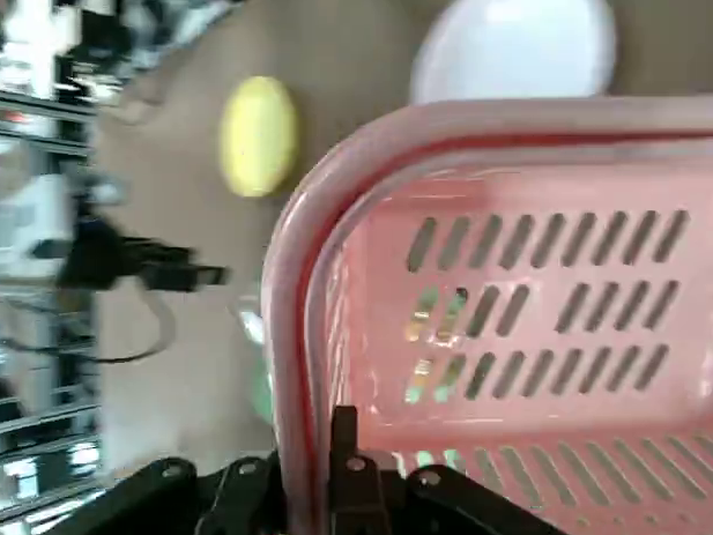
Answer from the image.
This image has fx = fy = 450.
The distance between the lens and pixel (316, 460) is 10.8 centimetres.
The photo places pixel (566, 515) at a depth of 22.2 centimetres.
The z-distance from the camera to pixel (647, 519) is 21.8 centimetres.
